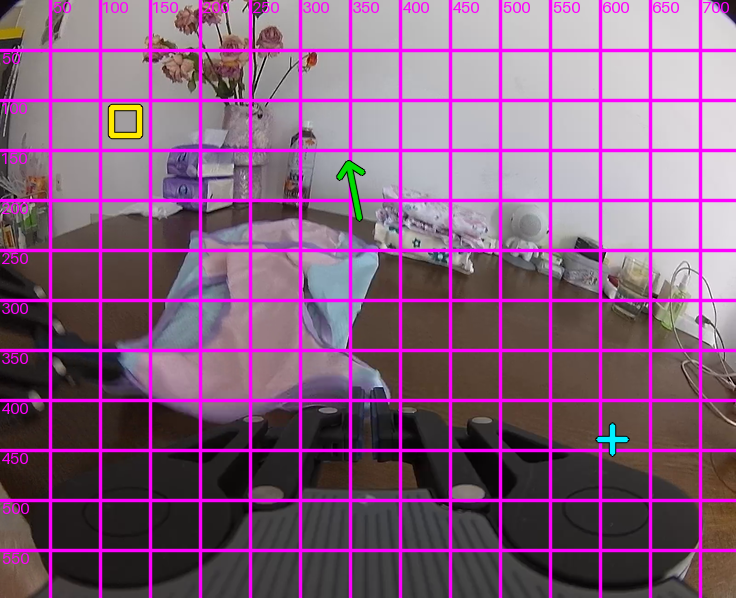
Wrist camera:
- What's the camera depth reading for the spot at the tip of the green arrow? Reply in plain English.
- It's about 765 mm away.
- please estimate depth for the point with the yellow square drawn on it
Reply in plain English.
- Around 887 mm.
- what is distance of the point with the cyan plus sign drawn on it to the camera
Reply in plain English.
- 236 mm or so.
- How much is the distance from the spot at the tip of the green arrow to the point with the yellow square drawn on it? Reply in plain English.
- Somewhere around 925 mm.
